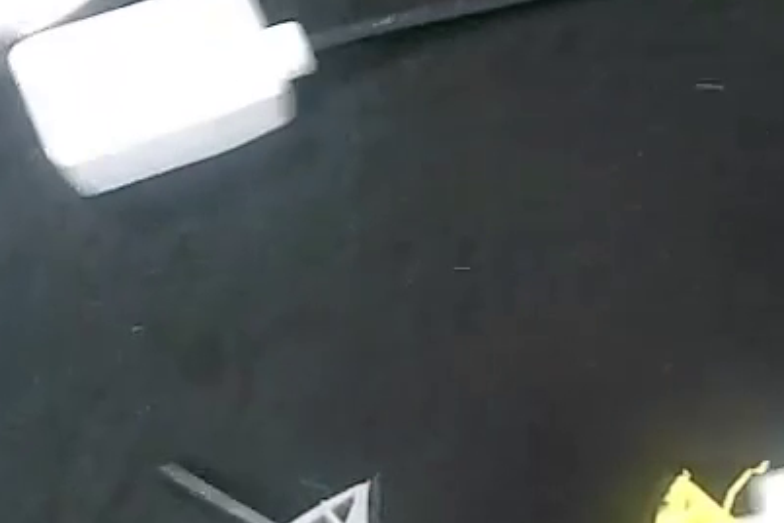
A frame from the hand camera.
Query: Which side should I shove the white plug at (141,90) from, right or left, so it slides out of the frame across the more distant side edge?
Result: left
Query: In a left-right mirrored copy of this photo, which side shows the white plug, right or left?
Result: right
